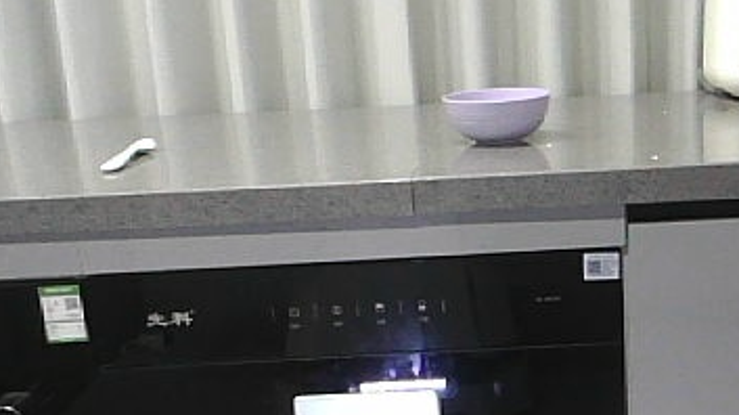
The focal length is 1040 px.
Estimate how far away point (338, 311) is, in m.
1.132
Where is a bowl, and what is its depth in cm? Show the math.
Pixel: (497, 116)
Edge pixels: (449, 116), (543, 116)
Apparent size = 543 − 449 = 94 px
Real size ≈ 11.2 cm
Depth = focal length × real size ÷ apparent size = 1040 × 11.2 ÷ 94 = 123.9 cm
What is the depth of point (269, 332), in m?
1.138
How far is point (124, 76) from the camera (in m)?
1.729
